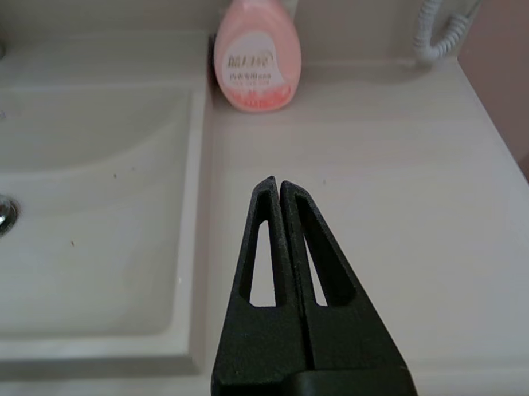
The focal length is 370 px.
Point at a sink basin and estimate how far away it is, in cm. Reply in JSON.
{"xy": [61, 301], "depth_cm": 39.0}
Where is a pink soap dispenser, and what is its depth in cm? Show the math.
Location: (257, 42)
Edge pixels: (214, 56), (301, 56)
Apparent span = 301 - 214 = 87 px
Actual span ≈ 10.1 cm
Depth = focal length * actual span / apparent span = 370 * 10.1 / 87 = 43.0 cm
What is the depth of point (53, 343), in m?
0.27
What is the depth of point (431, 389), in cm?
29.2
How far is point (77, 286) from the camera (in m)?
0.40
